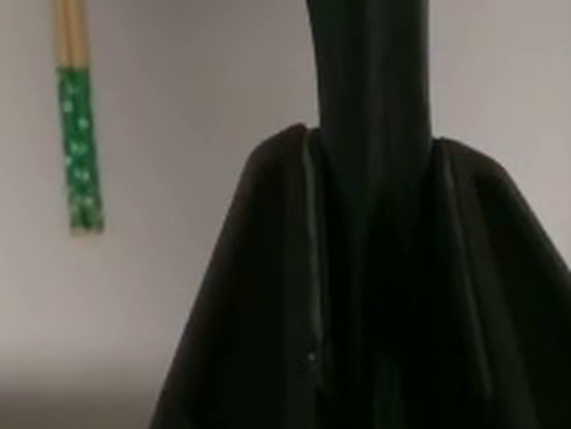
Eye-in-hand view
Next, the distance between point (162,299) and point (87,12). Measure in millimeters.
Approx. 137 mm
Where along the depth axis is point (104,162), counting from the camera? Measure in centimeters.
Approx. 42.2 cm
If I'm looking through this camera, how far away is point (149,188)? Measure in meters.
Approx. 0.422 m
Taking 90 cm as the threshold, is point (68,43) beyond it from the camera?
No
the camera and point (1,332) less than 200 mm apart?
No
